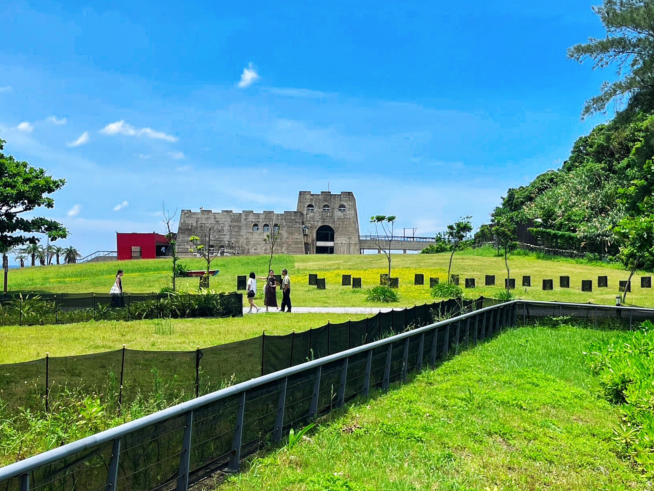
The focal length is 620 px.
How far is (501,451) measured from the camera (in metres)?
7.27

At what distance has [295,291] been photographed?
36.9 m

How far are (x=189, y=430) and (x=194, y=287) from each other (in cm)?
2832

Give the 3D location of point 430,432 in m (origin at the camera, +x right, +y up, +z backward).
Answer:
(1.32, -2.38, -7.86)

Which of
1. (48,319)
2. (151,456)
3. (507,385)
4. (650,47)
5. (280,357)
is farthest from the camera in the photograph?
(48,319)

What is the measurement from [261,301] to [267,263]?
27443 mm

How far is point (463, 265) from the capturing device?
2063 inches

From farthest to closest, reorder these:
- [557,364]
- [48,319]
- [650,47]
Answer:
[48,319]
[650,47]
[557,364]

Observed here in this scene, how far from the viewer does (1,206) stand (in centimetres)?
3756

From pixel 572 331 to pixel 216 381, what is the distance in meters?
14.1

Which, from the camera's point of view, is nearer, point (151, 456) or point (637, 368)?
point (151, 456)

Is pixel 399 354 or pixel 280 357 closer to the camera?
pixel 280 357

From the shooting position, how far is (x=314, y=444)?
23.3 ft

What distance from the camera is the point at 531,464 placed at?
270 inches

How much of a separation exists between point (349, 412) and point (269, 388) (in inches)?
80.8

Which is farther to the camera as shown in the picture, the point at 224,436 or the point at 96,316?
the point at 96,316

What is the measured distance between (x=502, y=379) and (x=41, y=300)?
62.6ft

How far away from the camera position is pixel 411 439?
7535mm

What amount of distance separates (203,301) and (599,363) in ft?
53.4

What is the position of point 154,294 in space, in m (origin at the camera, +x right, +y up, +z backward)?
(-7.21, -2.06, -26.04)

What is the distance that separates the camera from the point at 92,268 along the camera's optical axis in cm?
5898

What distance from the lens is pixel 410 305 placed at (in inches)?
1124

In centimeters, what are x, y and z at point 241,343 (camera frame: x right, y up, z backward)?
(-121, -138, -875)
